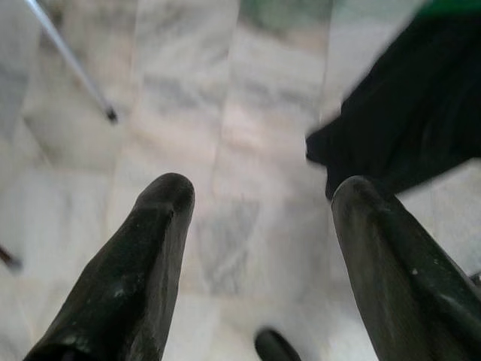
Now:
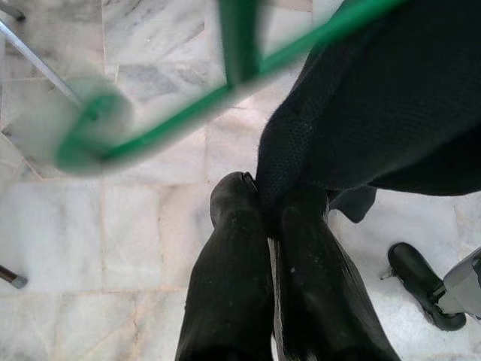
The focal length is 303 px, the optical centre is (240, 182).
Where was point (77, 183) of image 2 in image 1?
[87, 177]
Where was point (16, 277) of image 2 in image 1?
[13, 259]
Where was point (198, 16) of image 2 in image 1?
[223, 43]
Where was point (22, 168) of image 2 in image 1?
[36, 156]
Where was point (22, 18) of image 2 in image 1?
[60, 18]
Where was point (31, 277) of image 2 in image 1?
[27, 263]
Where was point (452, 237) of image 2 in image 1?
hidden
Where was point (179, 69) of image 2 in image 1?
[200, 89]
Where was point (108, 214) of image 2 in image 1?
[113, 212]
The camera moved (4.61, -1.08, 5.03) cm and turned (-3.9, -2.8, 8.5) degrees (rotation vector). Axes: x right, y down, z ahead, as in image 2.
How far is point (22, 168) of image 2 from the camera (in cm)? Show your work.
Match in image 1: (36, 156)
Lens distortion: small
Corrected for the turn = (36, 156) rotated by (3.9, 2.8, -8.5) degrees = (53, 165)
Shift in x = 53 - 22 = 31 px
Pixels from centre = 53 - 240 = -187 px
Depth = (focal length · move right - pixels from centre · move ahead) / shift = (303 · 4.61 - (-187) · 5.03) / 31 = (1396.83 - (-940.61)) / 31 = 2337.44 / 31 = 75.4 cm
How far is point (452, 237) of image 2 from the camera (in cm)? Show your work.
Match in image 1: hidden, so can't triangulate
Depth by eye ≈ 65.2 cm
